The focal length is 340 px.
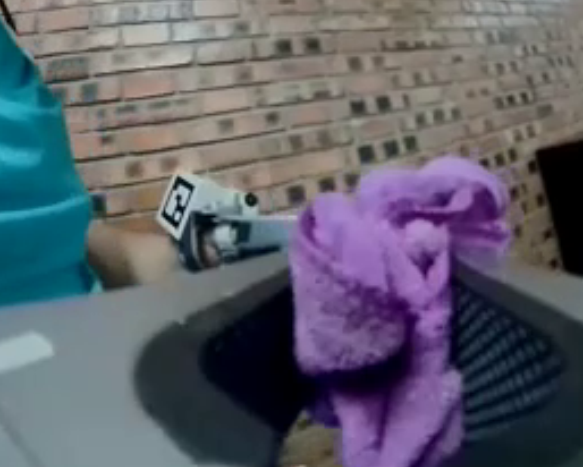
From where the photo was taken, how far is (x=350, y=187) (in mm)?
856

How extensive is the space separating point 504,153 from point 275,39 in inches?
31.24

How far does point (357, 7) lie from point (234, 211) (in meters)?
0.754

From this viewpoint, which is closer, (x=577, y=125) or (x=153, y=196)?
(x=153, y=196)

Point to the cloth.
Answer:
[393,313]

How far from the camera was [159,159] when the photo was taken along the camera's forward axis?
0.767m

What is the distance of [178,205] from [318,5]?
0.703m

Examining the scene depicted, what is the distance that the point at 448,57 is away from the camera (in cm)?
87.1

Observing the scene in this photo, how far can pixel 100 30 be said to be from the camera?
0.698 meters

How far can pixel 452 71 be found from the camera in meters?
0.879

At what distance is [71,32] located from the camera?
27.01 inches

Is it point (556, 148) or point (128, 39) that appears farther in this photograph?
point (556, 148)

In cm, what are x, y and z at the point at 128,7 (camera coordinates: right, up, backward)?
(-42.8, 49.3, -70.1)

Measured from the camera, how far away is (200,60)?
75.1 centimetres

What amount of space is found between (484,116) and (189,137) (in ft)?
2.806

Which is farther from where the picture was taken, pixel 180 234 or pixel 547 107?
pixel 547 107

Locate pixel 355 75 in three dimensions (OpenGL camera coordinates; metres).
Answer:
(0.157, 0.404, -0.824)

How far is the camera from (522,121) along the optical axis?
3.122ft
